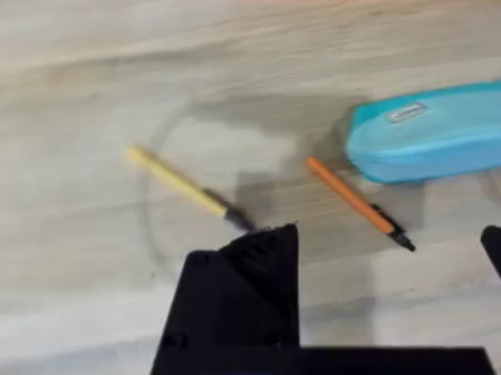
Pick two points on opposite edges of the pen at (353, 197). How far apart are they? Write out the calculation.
Actual span ≈ 14.5 cm
Endpoints: (308, 158), (414, 248)
Apparent span = √((414 - 308)² + (248 - 158)²) = 139 px
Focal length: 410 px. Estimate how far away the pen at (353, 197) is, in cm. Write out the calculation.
Distance = focal length × actual span / apparent span = 410 × 14.5 / 139 = 42.8 cm
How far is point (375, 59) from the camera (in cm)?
39.9
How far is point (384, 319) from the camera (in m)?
0.44
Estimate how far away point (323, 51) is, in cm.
39.5
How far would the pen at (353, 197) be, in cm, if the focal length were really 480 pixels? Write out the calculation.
Distance = focal length × actual span / apparent span = 480 × 14.5 / 139 = 50.1 cm
